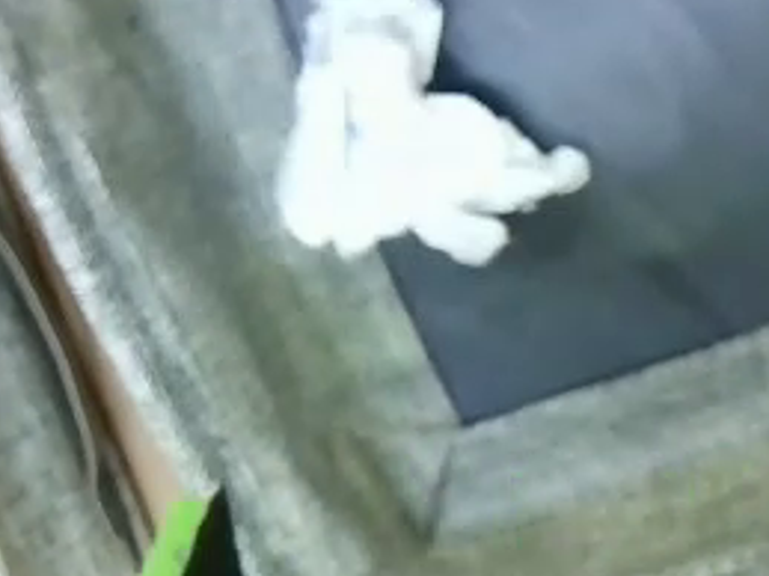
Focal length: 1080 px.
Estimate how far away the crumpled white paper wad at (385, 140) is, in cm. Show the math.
Actual size: about 7.3 cm
Edge pixels: (303, 53), (495, 256)
Size in pixels = sqrt((495 - 303)^2 + (256 - 53)^2) = 279 px
Depth = focal length * actual size / size in pixels = 1080 * 7.3 / 279 = 28.3 cm
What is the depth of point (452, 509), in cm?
30.7
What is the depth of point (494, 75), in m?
0.28
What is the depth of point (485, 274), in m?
0.29
